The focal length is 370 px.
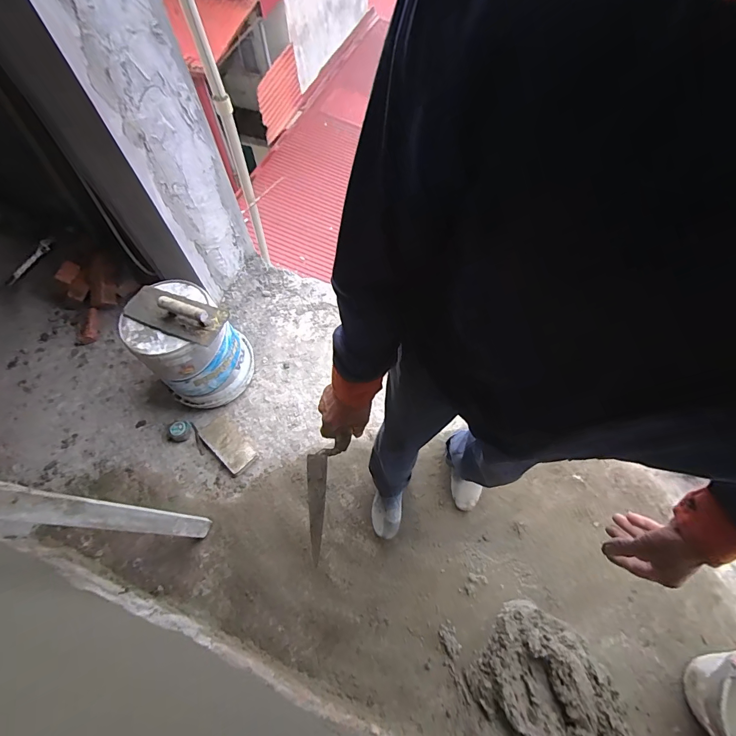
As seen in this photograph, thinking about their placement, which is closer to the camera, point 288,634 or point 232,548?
point 288,634

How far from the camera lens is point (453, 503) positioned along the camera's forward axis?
1.170m

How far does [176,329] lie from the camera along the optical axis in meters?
1.042

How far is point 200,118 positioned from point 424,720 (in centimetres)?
177.0

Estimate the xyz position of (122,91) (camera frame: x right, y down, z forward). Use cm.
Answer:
(-58.7, -66.1, 89.1)

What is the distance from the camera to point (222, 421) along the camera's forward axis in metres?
1.293

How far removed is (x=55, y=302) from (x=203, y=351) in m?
1.007

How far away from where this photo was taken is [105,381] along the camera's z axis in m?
1.384

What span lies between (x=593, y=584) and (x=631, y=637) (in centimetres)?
14.7

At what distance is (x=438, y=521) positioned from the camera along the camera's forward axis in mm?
1155

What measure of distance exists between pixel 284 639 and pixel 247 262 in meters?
1.334

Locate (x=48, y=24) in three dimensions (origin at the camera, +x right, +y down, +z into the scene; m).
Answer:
(-0.625, -0.672, 0.730)

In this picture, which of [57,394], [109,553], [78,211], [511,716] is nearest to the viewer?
[511,716]

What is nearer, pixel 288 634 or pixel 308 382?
pixel 288 634

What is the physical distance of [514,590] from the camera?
1.075 m

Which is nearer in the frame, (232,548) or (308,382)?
(232,548)

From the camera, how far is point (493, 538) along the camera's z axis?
1.138m

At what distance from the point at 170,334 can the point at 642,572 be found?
1141mm

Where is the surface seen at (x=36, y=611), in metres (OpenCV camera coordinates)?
(-0.726, 0.533, 0.817)

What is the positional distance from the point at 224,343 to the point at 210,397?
0.217m

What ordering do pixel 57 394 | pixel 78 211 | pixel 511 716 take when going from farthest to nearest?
pixel 78 211, pixel 57 394, pixel 511 716

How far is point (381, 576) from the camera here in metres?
1.092

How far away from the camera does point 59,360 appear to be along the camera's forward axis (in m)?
1.440
